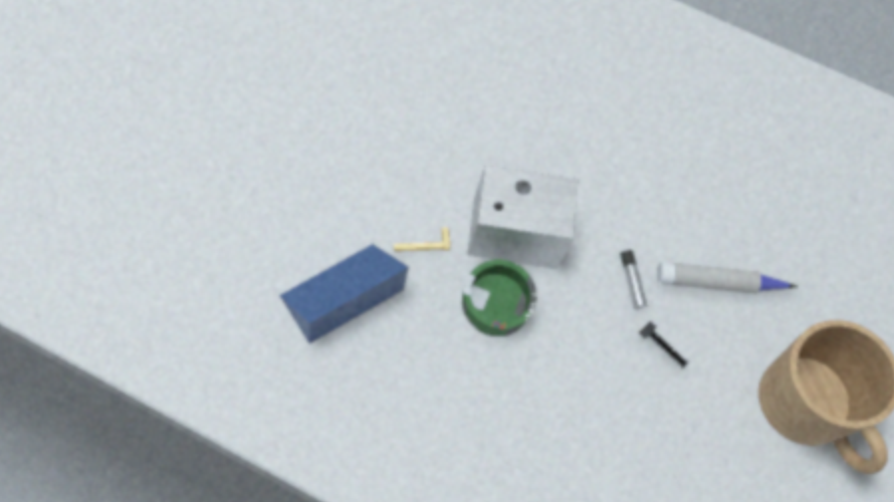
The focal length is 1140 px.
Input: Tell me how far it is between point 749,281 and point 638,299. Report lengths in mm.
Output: 83
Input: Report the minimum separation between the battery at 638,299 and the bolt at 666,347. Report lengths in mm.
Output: 10
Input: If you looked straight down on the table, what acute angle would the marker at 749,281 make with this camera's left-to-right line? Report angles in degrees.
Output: 3
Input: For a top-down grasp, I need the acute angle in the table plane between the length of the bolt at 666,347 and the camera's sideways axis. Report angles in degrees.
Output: 45
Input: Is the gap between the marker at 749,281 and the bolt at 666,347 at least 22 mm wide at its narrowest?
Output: Yes
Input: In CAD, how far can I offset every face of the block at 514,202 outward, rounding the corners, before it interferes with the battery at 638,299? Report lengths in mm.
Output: 45
